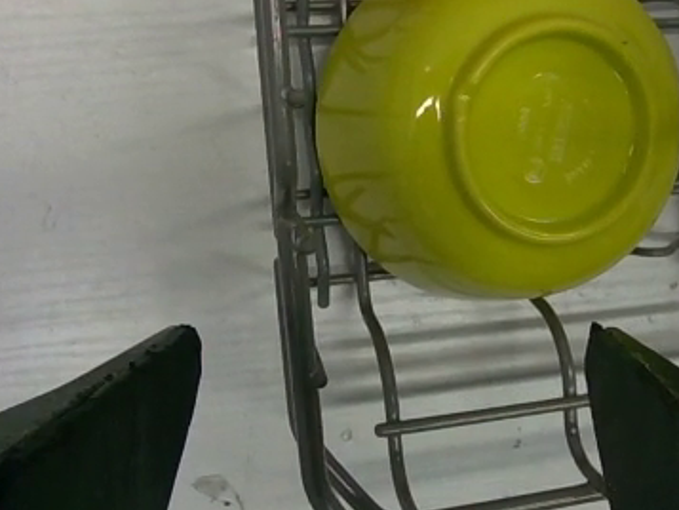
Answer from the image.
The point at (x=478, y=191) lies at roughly 7 in from the camera.
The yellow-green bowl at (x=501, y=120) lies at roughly 7 in from the camera.
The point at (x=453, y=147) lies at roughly 7 in from the camera.
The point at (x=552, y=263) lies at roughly 8 in from the camera.
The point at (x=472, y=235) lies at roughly 8 in from the camera.
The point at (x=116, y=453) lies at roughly 4 in from the camera.
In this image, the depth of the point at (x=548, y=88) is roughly 7 in.
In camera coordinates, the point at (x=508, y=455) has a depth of 11 in.
